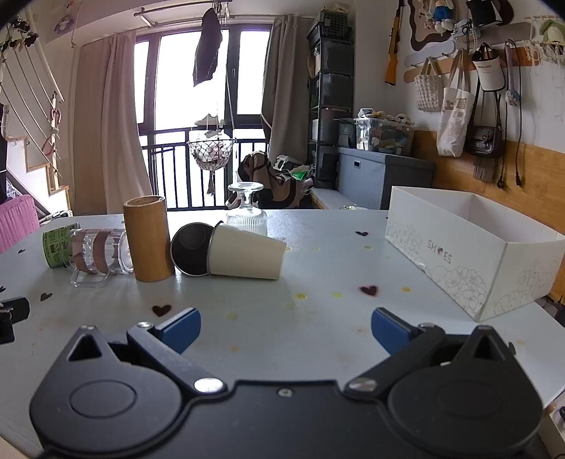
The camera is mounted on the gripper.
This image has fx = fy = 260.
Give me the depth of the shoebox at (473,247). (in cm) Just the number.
28.5
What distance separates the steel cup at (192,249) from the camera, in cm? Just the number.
36.2
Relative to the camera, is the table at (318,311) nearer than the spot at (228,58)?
Yes
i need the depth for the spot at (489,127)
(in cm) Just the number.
81.2
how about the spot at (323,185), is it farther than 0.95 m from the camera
Yes
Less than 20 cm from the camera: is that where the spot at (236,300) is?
No
